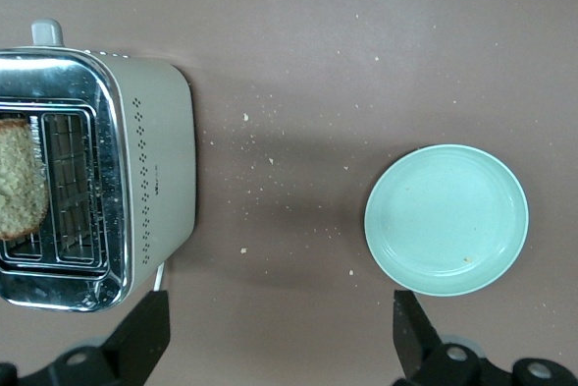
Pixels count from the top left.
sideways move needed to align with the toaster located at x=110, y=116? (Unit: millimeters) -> Left 158 mm.
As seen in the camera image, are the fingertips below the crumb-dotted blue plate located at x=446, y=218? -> Yes.
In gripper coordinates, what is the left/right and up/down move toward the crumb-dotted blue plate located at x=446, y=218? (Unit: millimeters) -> Right 190 mm / down 49 mm.
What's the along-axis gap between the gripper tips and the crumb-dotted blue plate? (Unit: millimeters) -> Roughly 322 mm.
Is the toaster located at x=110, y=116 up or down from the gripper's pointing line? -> Up.
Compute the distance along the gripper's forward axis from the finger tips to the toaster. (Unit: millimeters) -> Roughly 167 mm.
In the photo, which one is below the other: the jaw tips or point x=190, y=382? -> Point x=190, y=382.
